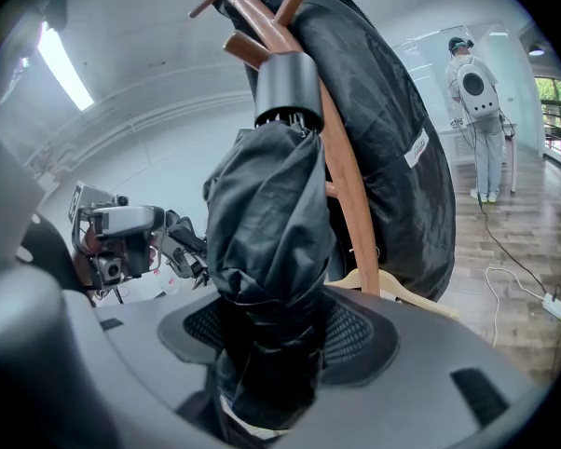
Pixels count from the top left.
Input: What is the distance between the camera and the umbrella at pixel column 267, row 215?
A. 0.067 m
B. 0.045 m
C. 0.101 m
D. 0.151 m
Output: A. 0.067 m
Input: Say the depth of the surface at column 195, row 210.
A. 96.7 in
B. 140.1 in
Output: A. 96.7 in
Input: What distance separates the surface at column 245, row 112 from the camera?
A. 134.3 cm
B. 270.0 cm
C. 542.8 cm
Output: B. 270.0 cm
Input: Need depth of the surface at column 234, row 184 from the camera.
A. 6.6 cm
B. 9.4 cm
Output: A. 6.6 cm
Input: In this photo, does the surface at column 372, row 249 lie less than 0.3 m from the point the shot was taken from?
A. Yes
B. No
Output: A. Yes
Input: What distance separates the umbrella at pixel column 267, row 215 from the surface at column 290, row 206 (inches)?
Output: 0.5 in.
